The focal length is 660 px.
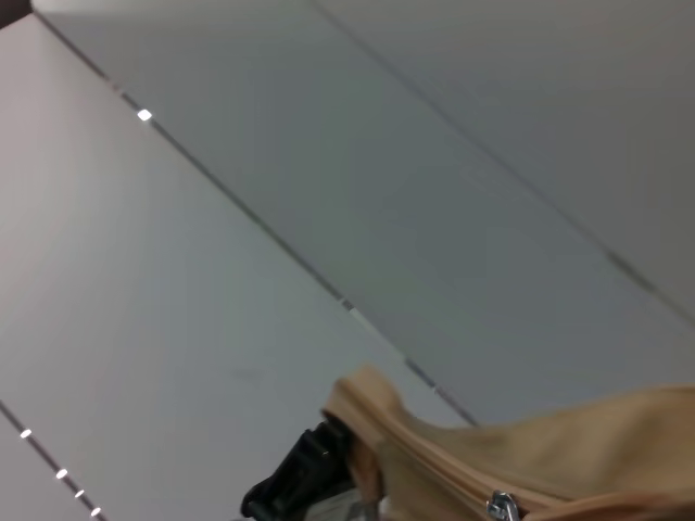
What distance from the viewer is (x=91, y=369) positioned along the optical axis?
837 millimetres

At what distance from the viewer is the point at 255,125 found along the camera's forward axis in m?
0.82

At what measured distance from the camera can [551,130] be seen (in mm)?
520

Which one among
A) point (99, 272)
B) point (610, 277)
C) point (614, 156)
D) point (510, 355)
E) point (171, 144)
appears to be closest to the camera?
point (614, 156)

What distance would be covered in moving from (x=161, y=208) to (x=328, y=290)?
0.885ft

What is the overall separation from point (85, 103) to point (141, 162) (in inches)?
5.25

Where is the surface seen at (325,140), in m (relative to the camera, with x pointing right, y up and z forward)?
(-0.033, 0.137, 0.738)

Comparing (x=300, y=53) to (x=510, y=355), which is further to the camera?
(x=510, y=355)

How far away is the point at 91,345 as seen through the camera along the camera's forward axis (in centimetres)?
85.0

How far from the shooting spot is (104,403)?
823 mm

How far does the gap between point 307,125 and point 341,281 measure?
25.4cm

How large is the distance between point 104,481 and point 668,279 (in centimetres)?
64.9

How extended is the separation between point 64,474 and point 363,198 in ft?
1.57

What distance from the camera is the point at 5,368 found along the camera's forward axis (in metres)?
0.82

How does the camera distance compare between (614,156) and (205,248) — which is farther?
(205,248)

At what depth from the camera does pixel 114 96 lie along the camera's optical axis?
1026 millimetres

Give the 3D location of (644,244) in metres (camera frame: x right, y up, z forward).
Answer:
(0.231, 0.014, 0.529)

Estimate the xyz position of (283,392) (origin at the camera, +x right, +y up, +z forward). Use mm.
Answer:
(-94, -173, 872)

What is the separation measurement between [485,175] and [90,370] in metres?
0.55

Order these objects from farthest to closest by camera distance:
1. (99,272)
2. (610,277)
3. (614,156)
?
(99,272)
(610,277)
(614,156)

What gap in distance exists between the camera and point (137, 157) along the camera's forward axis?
0.99 metres

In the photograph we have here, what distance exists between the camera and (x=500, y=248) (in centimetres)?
65.5
